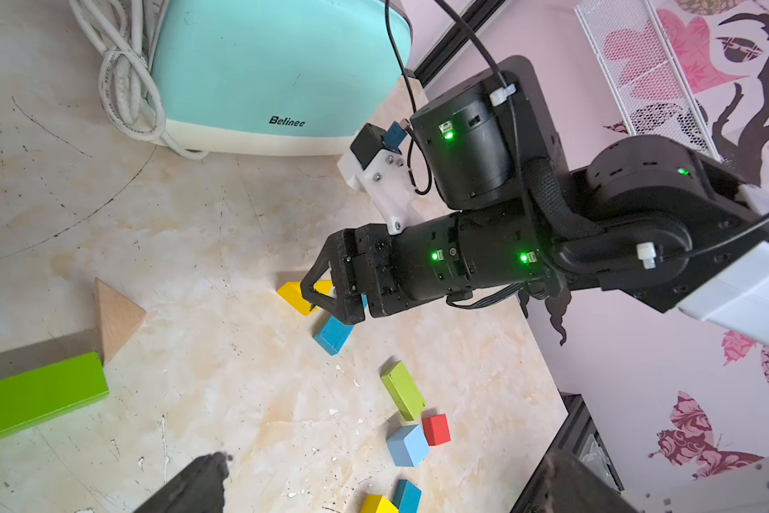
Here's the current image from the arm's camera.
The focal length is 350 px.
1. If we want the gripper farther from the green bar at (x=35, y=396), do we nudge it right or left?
Right.
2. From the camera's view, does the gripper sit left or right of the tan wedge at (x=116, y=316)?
Right.
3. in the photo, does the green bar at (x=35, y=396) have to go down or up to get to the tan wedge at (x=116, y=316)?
Up.
